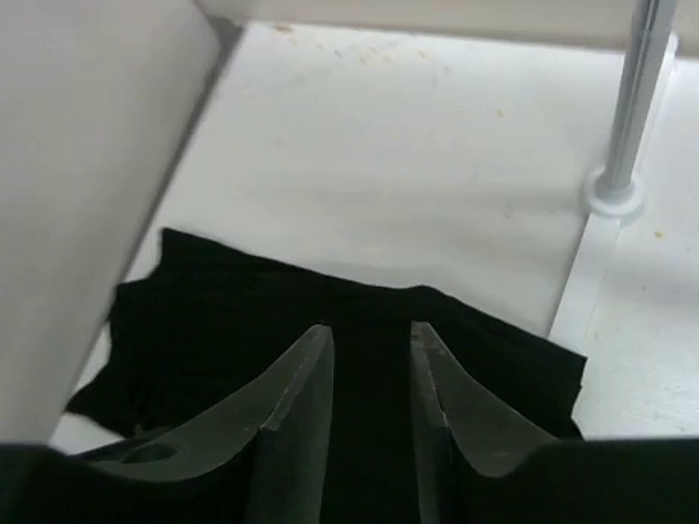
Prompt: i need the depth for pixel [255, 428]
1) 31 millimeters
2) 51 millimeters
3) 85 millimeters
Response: 3) 85 millimeters

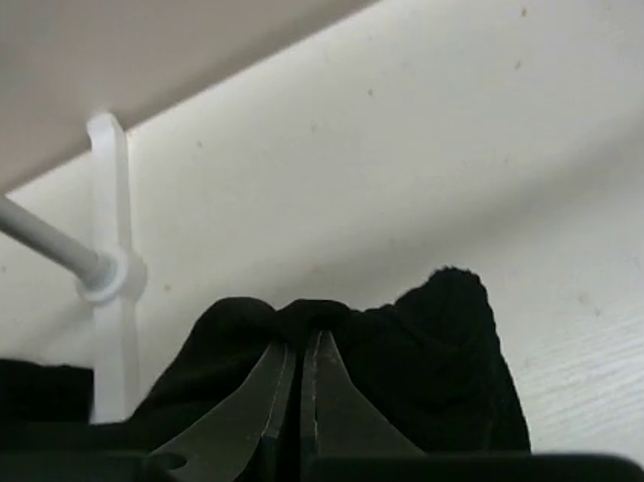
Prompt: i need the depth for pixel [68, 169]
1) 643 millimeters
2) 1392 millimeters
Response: 1) 643 millimeters

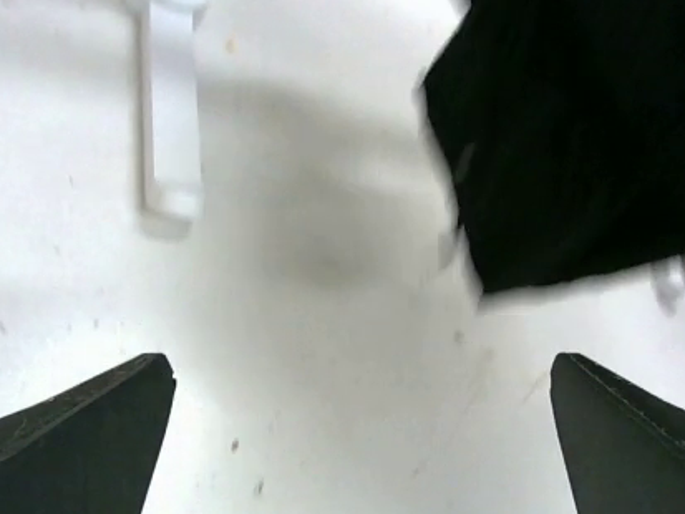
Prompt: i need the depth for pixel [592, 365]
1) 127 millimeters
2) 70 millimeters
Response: 1) 127 millimeters

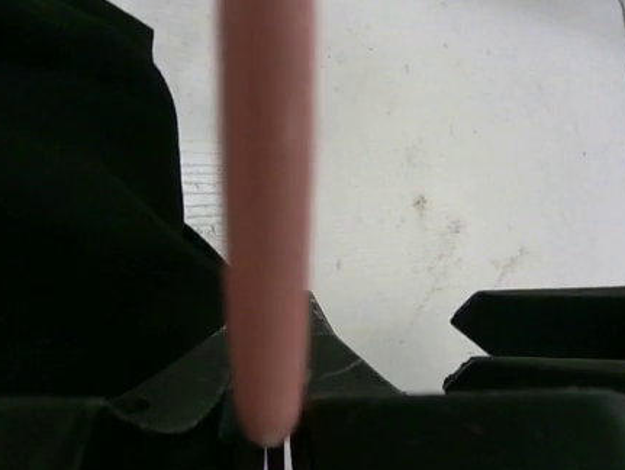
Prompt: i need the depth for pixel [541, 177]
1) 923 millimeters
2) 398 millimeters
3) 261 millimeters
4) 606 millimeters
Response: 2) 398 millimeters

